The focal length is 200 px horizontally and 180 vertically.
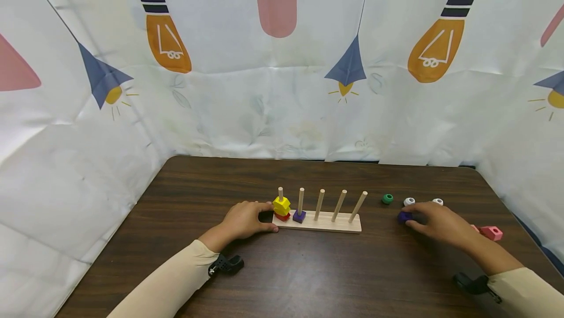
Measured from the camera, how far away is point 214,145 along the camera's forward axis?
2.114 feet

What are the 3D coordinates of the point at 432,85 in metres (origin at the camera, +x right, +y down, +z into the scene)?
(0.324, -0.187, 0.465)

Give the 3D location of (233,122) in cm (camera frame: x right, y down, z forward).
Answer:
(-16.1, -11.5, 58.0)

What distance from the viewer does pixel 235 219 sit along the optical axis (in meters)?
0.440

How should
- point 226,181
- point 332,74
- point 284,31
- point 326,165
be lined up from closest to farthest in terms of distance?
point 284,31 → point 332,74 → point 226,181 → point 326,165

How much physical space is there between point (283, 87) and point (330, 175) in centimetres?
31.5

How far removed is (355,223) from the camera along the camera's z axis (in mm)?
502

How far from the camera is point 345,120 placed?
22.83 inches

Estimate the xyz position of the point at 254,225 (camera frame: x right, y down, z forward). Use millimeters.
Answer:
(-80, 163, 451)

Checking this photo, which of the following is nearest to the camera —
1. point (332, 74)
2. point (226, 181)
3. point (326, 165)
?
point (332, 74)

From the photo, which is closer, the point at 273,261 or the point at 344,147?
the point at 273,261

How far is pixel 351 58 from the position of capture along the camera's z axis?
1.347 ft

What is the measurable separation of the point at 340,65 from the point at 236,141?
37.8cm

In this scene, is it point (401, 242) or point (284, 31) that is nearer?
point (284, 31)

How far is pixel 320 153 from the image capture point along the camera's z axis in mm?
667

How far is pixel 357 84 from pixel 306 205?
1.198 ft

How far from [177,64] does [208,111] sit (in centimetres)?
13.1

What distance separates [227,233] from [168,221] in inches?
8.18

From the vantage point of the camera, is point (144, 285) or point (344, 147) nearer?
point (144, 285)

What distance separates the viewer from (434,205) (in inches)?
17.82

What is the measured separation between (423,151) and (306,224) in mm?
429

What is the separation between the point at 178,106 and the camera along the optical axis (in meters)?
0.548

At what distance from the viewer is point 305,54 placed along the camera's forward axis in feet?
1.494
